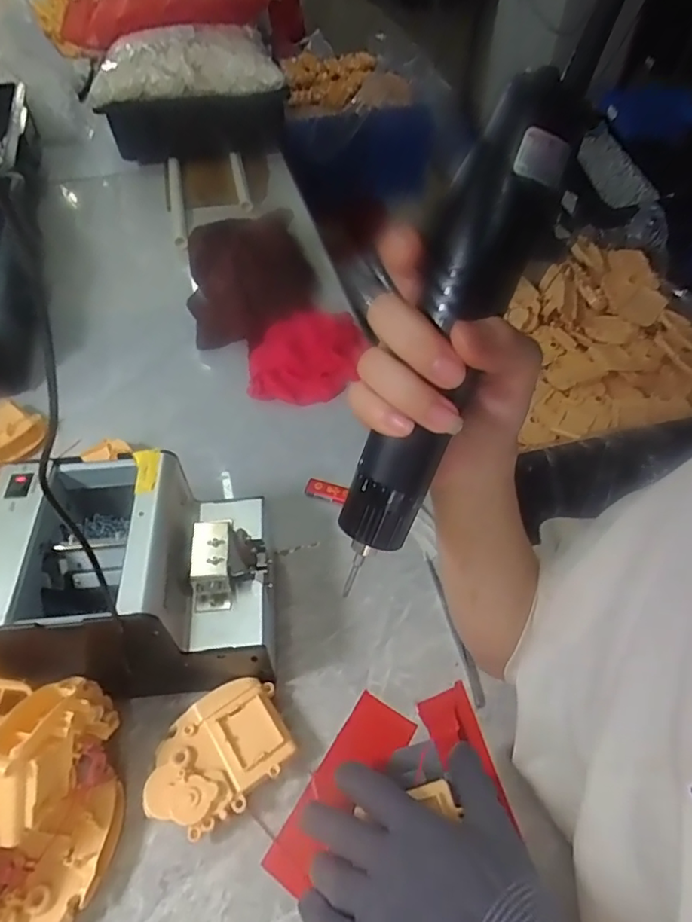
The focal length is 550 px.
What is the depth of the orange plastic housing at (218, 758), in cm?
38.3
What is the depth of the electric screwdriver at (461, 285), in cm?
23.2
